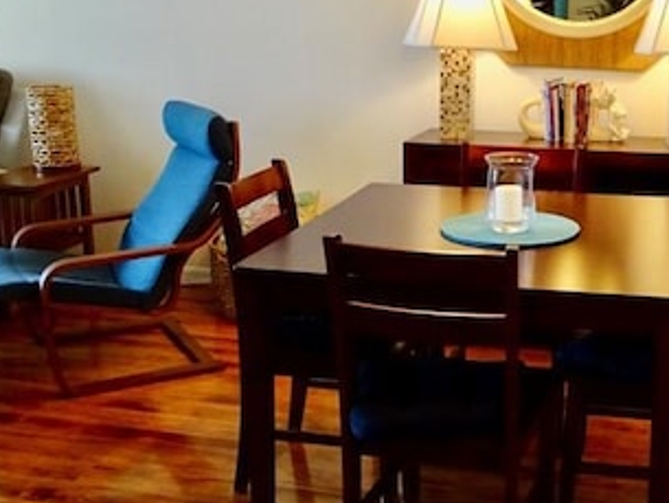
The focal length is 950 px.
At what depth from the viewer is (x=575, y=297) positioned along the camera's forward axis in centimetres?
197

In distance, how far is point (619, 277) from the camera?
6.77ft

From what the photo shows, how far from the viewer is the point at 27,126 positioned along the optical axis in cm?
458

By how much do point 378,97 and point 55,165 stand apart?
4.68 feet

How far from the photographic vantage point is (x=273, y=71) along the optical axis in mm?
4210

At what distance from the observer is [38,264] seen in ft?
11.9

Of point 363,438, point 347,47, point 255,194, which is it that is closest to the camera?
point 363,438

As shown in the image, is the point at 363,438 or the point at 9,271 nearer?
the point at 363,438

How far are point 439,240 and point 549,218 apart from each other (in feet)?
1.27

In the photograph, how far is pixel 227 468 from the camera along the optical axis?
2879 millimetres

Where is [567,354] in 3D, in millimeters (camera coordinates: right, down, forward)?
(565, 252, 2277)

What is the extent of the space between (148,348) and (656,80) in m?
2.26

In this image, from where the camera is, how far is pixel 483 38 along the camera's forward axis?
11.6 feet

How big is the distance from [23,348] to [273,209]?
1.09 meters

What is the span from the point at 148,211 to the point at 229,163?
1.57ft

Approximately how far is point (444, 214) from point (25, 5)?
2744mm

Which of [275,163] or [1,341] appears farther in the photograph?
[1,341]

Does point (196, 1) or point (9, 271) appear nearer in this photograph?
point (9, 271)

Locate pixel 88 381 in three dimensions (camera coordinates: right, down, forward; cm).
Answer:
(-85, 45, 355)

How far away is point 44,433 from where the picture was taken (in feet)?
10.4

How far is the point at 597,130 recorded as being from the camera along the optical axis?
3.56m

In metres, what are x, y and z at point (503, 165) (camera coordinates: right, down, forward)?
(0.44, -0.22, 2.45)

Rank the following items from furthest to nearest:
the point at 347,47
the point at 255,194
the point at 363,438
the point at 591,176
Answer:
the point at 347,47 > the point at 591,176 > the point at 255,194 > the point at 363,438
